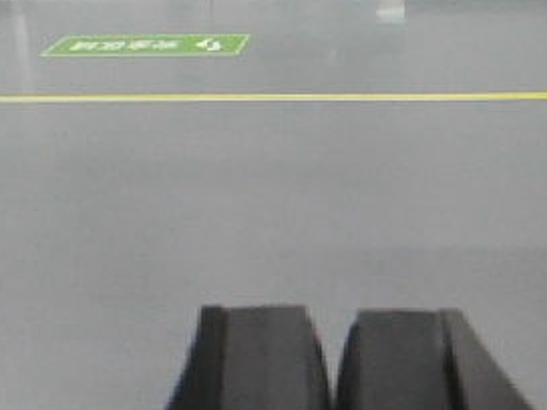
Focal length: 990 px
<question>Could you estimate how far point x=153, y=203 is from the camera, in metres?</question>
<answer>2.419 metres</answer>
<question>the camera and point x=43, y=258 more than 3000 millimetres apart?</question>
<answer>no</answer>
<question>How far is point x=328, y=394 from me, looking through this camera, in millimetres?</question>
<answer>110 millimetres</answer>
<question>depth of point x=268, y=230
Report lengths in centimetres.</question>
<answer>223.8 centimetres</answer>
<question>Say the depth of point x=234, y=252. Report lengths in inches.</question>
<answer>84.7 inches</answer>
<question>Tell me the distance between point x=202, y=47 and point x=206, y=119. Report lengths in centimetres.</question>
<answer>76.9 centimetres</answer>
